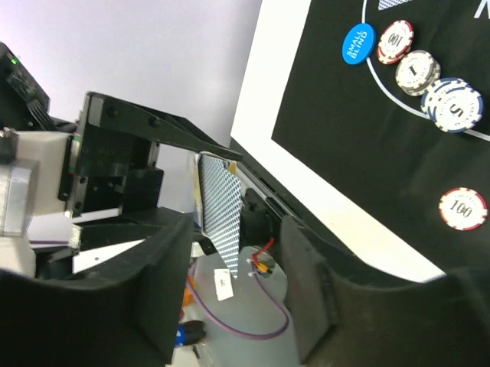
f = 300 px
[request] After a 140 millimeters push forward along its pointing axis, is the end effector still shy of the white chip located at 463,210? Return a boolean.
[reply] false
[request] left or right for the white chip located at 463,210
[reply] right
